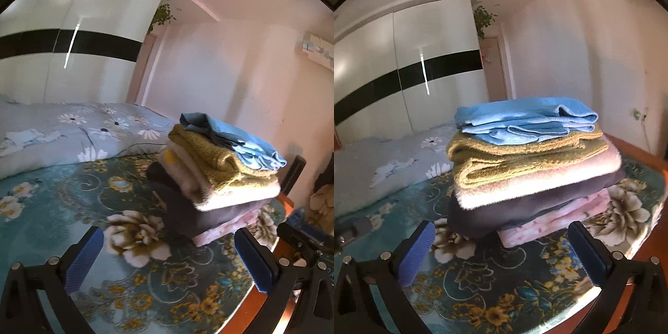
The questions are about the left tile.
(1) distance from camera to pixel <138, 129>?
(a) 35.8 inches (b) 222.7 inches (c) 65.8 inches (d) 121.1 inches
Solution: a
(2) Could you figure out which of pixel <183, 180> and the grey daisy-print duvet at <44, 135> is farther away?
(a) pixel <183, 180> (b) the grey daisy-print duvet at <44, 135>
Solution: b
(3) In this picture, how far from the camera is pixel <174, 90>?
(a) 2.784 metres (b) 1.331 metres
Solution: a
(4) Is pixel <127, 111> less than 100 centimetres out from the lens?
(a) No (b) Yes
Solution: a
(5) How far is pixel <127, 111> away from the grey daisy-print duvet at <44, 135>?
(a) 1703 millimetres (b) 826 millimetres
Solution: b
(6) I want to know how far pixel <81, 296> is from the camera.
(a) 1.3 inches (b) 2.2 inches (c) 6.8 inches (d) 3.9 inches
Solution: c
